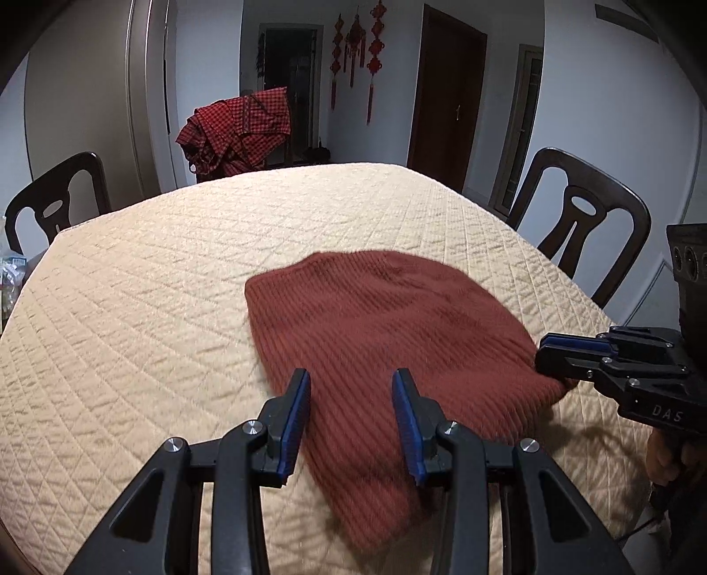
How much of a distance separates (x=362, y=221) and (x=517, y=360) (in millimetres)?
265

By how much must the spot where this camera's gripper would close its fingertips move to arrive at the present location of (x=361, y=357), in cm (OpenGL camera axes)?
(0.7, 0.6, -1.6)

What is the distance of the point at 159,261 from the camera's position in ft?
0.884

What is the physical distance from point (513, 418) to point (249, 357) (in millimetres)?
174

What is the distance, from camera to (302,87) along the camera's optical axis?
7.838 ft

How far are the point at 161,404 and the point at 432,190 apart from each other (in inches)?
20.63

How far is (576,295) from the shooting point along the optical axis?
270 mm

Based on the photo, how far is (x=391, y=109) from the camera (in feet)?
6.101

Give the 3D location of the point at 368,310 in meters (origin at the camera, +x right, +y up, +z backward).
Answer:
(0.012, -0.003, -0.182)

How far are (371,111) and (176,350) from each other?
2.572 metres

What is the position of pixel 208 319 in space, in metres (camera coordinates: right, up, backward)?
(-0.120, -0.012, -0.210)

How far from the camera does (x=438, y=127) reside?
1.999 m

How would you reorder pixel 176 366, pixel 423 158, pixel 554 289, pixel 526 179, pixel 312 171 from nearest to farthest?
1. pixel 176 366
2. pixel 554 289
3. pixel 312 171
4. pixel 526 179
5. pixel 423 158

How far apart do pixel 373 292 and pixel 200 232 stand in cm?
26.4

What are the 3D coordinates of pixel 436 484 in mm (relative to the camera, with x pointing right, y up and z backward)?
(26, -54, -66)

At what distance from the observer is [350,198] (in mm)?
411

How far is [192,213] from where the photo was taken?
14.35 inches

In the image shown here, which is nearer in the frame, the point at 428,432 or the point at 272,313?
the point at 428,432

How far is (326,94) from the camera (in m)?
2.391

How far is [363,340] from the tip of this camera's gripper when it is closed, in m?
0.031

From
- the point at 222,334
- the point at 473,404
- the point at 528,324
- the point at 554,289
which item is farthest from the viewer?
the point at 554,289

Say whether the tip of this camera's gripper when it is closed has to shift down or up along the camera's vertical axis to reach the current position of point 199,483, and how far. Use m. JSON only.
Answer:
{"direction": "down", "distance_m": 0.022}

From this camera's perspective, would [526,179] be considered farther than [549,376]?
Yes

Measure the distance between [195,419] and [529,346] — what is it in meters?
0.224

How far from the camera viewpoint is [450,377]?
5.45 inches

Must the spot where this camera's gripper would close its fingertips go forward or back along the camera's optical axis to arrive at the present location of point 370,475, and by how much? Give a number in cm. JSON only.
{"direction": "back", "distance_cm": 2.7}
